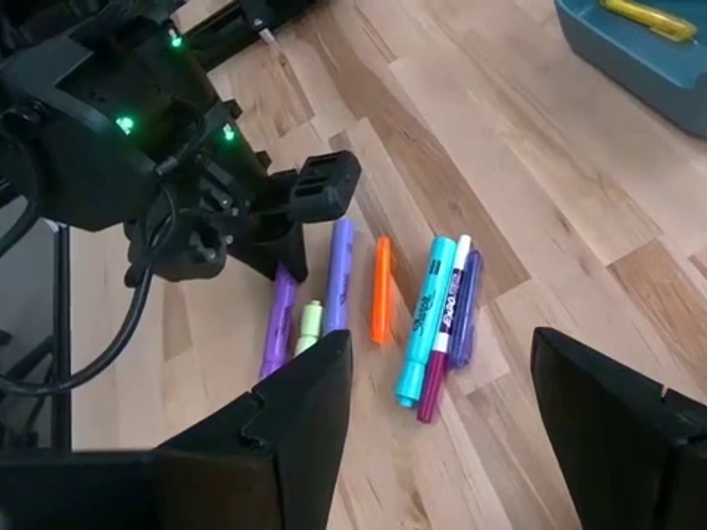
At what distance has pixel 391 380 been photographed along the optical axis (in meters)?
0.334

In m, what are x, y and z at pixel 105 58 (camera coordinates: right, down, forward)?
(-0.119, -0.100, 0.243)

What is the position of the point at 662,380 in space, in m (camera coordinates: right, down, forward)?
(0.180, 0.068, 0.260)

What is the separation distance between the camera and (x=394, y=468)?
30.7 centimetres

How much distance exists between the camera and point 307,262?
16.28 inches

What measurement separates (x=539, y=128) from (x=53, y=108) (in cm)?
32.2

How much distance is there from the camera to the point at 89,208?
0.817ft

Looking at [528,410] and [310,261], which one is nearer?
[528,410]

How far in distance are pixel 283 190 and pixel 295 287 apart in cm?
9.2

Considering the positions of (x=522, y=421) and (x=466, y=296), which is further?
(x=466, y=296)

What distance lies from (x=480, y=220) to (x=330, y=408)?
29.8 centimetres

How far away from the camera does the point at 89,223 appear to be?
25.6 centimetres

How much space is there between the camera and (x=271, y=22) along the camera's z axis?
1.922 ft

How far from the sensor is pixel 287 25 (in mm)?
591

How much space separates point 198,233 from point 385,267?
0.143 metres

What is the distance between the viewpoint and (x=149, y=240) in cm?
27.4

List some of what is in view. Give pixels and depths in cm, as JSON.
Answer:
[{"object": "teal marker", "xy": [424, 324], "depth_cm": 32.4}]

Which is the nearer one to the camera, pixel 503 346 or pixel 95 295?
pixel 503 346
